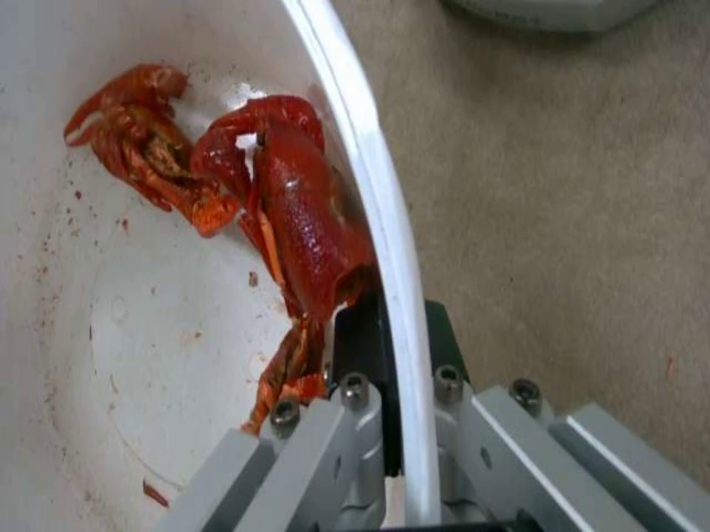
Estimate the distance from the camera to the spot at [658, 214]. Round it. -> about 51 cm
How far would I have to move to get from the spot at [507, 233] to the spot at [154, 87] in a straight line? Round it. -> about 56 cm
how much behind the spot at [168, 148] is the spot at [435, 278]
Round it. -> about 49 cm
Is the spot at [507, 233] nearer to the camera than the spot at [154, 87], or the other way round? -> the spot at [154, 87]
